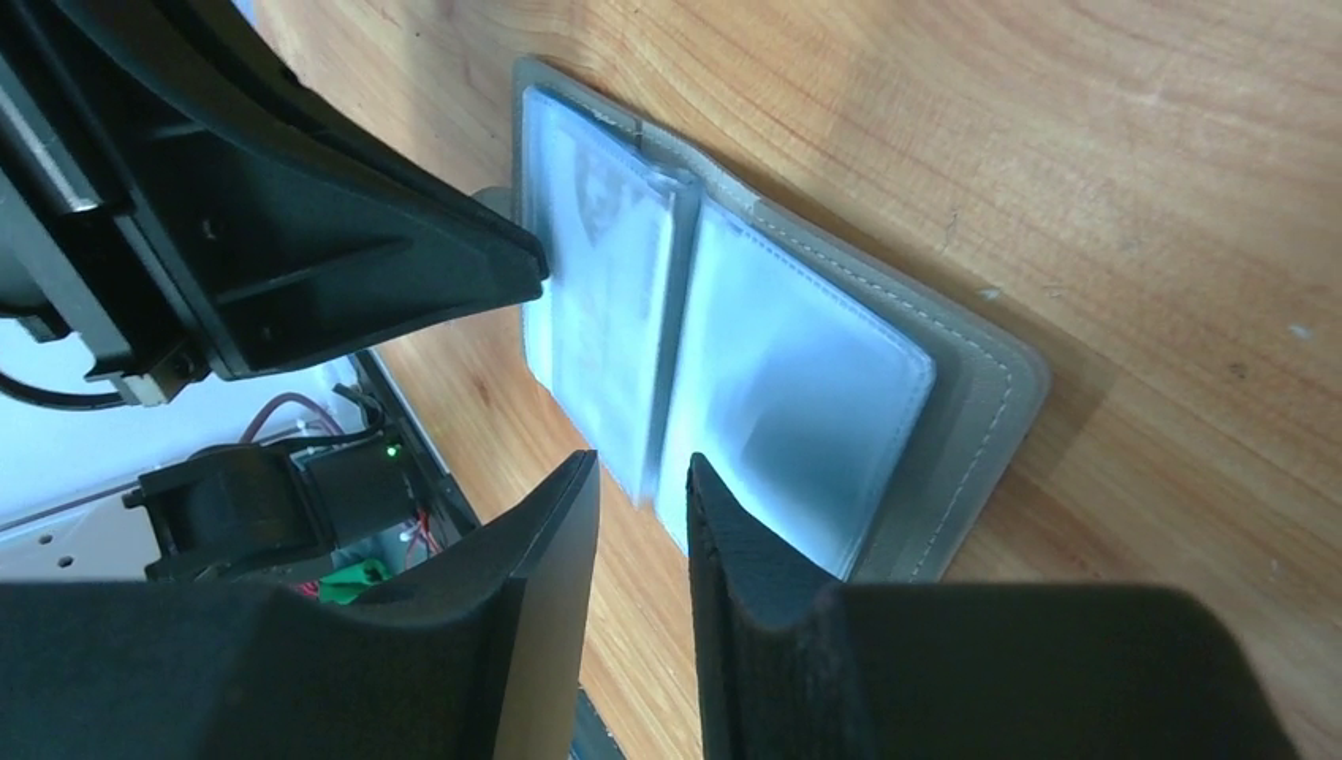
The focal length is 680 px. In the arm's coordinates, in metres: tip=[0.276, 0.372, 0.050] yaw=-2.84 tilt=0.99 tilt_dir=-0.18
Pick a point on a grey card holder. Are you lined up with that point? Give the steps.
Grey card holder: pixel (989, 387)
Where the gripper would land if it went straight down: (706, 437)
Offset right in the image ~ 0.060 m
Offset up in the image ~ 0.038 m
Image right, in the arm's axes = (cos(yaw), sin(yaw)) = (cos(-2.84), sin(-2.84)) = (-0.955, -0.297)
Image up, in the arm's axes = (-sin(yaw), cos(yaw)) = (0.297, -0.955)
Move = offset right * image right + offset up * image up = 0.060 * (-0.955, -0.297) + 0.038 * (0.297, -0.955) = (-0.046, -0.054) m
Target = tip + move = (0.276, 0.372) + (-0.046, -0.054) = (0.230, 0.318) m
Length of the move = sqrt((-0.046)**2 + (-0.054)**2) = 0.071 m
Lined up (within 0.02 m)? 0.071 >= 0.02, so no
